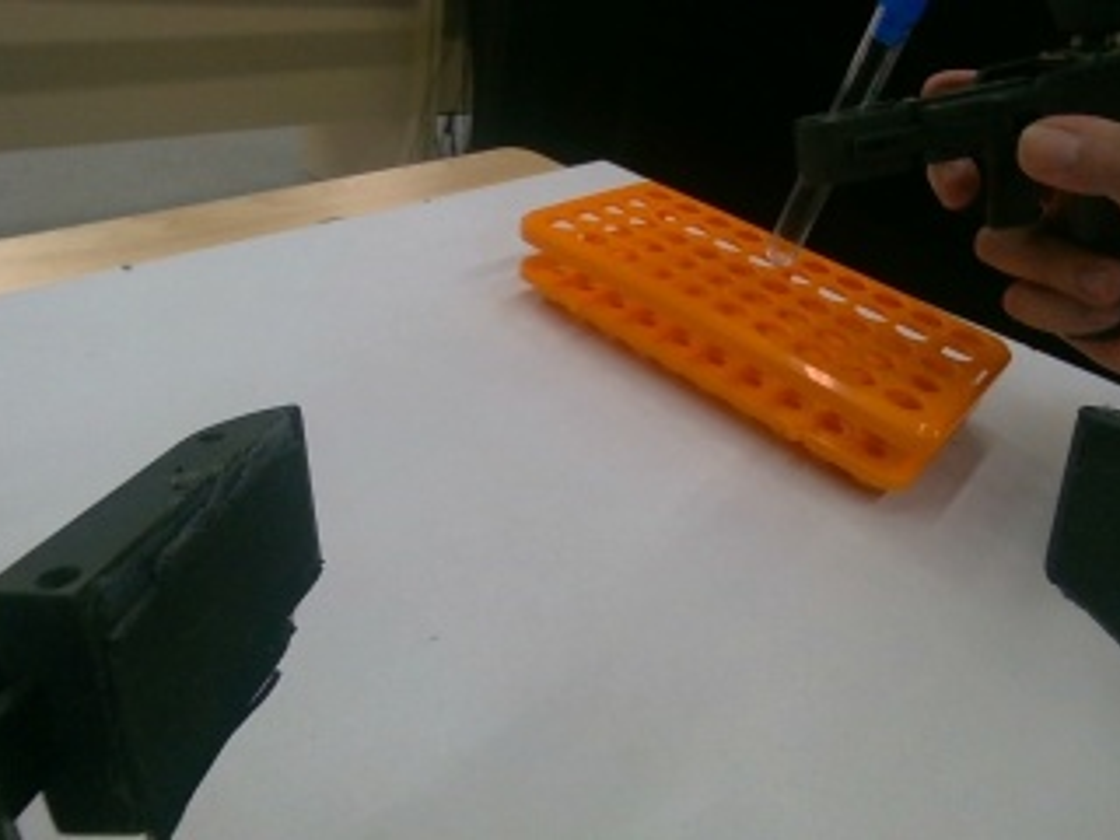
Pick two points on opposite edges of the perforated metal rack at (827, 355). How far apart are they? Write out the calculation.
True size ≈ 24.4 cm
Opposite edges: (532, 211), (958, 424)
Size in the image = √((958 - 532)² + (424 - 211)²) = 476 px
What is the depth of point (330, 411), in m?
0.332
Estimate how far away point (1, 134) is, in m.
1.278
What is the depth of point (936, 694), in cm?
26.5
